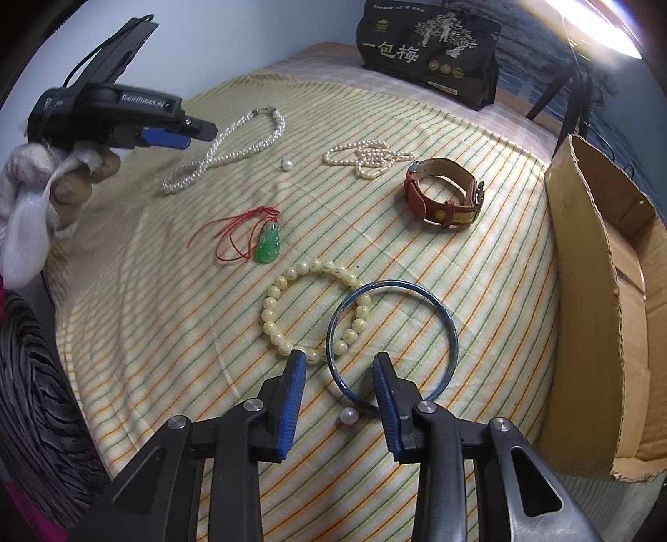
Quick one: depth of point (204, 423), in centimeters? 6.8 cm.
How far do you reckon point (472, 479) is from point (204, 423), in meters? 0.130 m.
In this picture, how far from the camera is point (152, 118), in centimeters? 11.5 cm.
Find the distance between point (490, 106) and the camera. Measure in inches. 10.1 in.
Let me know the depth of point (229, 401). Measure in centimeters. 12.3 cm.
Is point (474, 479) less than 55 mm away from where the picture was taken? No.
